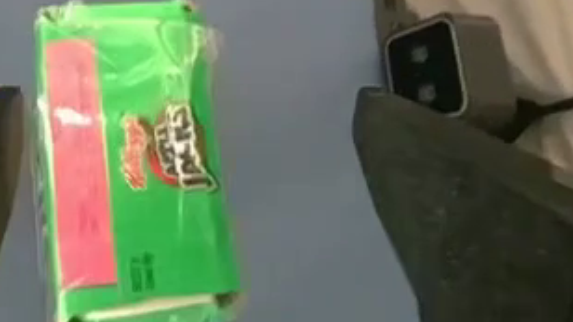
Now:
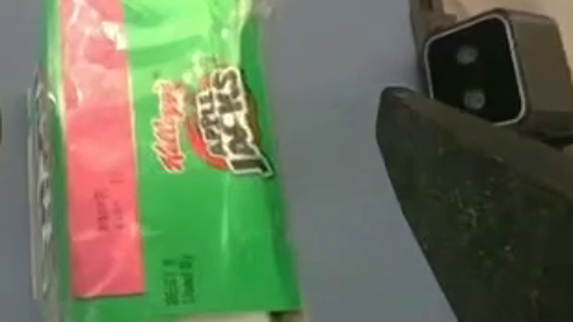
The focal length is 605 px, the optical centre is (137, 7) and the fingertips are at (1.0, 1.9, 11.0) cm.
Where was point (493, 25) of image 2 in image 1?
[441, 28]
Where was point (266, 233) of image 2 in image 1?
[211, 235]
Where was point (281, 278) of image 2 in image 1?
[223, 268]
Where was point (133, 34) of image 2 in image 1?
[104, 80]
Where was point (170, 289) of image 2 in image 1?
[136, 279]
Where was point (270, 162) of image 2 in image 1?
[215, 178]
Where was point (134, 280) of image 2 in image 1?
[108, 273]
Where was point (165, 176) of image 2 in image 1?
[131, 193]
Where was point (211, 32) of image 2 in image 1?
[166, 76]
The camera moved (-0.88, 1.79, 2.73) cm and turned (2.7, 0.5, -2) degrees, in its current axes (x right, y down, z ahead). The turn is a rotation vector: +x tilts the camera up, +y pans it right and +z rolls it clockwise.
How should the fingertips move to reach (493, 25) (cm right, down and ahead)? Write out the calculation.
Match in image 1: (441, 28)
Lens distortion: small
With the camera's turn undone = (441, 28) rotated by (-2.7, -0.5, 2) degrees = (434, 67)
Parallax in x = 434 - 493 = -59 px
Pixels from centre = 434 - 137 = 297 px
Depth = (focal length * move right - pixels from centre * move ahead) / parallax = (605 * (-0.88) - 297 * 2.73) / (-59) = (-532.4 - 810.81) / (-59) = -1343.21 / (-59) = 22.8 cm
Right of the camera = (x - centre x) * depth / focal length = (493 - 137) * 22.8 / 605 = 13.4 cm
Down from the camera = (y - centre y) * depth / focal length = (25 - 7) * 22.8 / 605 = 0.7 cm
Offset = (right, down, depth) - fingertips = (13.4, 0.7, 22.8) - (1.0, 1.9, 11.0) = (12.4, -1.2, 11.8) cm
If I closed now, would that point be between the fingertips? no
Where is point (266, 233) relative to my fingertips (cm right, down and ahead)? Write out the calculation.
Match in image 1: (211, 235)
Lens distortion: small
With the camera's turn undone = (211, 235) rotated by (-2.7, -0.5, 2) degrees = (198, 270)
Parallax in x = 198 - 266 = -68 px
Pixels from centre = 198 - 137 = 61 px
Depth = (focal length * move right - pixels from centre * move ahead) / parallax = (605 * (-0.88) - 61 * 2.73) / (-68) = (-532.4 - 166.53) / (-68) = -698.93 / (-68) = 10.3 cm
Right of the camera = (x - centre x) * depth / focal length = (266 - 137) * 10.3 / 605 = 2.2 cm
Down from the camera = (y - centre y) * depth / focal length = (233 - 7) * 10.3 / 605 = 3.8 cm
Offset = (right, down, depth) - fingertips = (2.2, 3.8, 10.3) - (1.0, 1.9, 11.0) = (1.2, 1.9, -0.7) cm
If I closed now, would that point be between the fingertips? maybe
